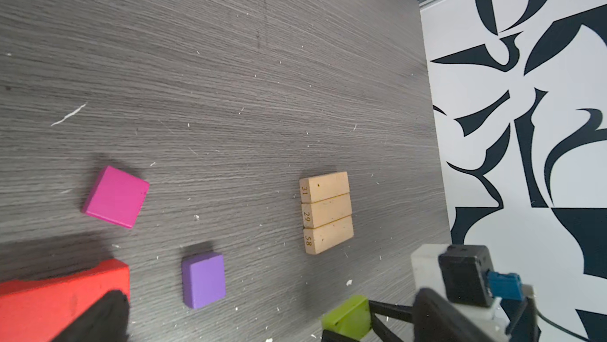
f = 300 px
### Which way, right or left, should you tell someone standing behind the camera and facing the same way to turn so the red block at [34, 307] is straight ahead?
Left.

### If y increases upward from the bottom of the image, is the y of the magenta cube at [119, 191] minus the y of the lime green block at [346, 320] positive or negative?
Positive.

### Working leftmost-first in the camera view, which should be grasped before the other, the lime green block at [346, 320] or the red block at [34, 307]?
The red block.

### If the gripper was sweeping leftward in the camera view to line up with the magenta cube at [119, 191] and stopped now, which describes its error, overshot or stopped short?
Stopped short.

### Splitting the image with a vertical line between the magenta cube at [119, 191] and the lime green block at [346, 320], is the lime green block at [346, 320] in the left or right part?
Right.

### Cropping in from just one edge, from which edge, bottom or top, would the magenta cube at [119, 191] survive longer than the red block at [34, 307]?
Bottom.

